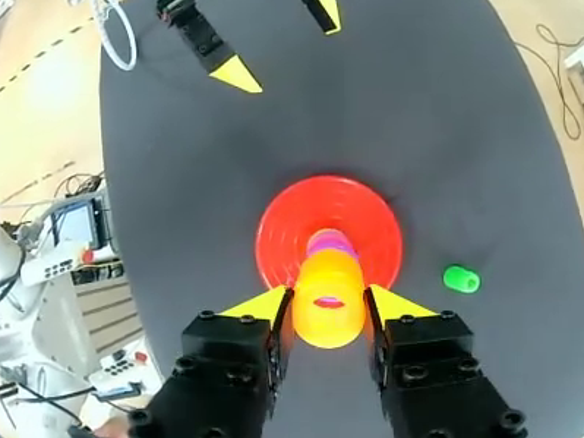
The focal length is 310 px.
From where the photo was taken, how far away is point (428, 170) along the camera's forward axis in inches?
13.93

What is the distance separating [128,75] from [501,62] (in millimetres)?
582

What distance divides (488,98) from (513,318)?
31.6 cm

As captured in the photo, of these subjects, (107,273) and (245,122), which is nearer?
(245,122)

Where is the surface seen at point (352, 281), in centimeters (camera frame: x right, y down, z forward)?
(2.5, 2.7, 12.8)

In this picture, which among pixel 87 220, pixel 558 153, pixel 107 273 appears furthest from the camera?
pixel 107 273

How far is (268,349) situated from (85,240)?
0.957m

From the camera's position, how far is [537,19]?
963 millimetres

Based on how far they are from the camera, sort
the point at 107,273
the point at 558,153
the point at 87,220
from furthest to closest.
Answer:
the point at 107,273 → the point at 87,220 → the point at 558,153

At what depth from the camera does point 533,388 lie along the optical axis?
32.2 cm

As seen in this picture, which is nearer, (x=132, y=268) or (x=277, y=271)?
(x=277, y=271)

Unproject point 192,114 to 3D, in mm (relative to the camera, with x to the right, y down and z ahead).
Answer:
(-139, -136, 389)

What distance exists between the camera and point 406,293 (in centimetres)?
35.4

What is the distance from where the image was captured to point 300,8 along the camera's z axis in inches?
14.76

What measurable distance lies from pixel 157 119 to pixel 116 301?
44.3 cm

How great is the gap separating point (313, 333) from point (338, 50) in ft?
1.215

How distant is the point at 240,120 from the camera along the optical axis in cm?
38.1

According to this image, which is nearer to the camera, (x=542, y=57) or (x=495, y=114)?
(x=495, y=114)

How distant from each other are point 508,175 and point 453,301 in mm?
186

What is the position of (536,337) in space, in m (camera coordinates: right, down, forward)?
(0.345, 0.193, 0.327)

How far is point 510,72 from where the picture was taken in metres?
0.337

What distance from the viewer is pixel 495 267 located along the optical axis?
0.340 meters

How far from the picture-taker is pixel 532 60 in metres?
0.984
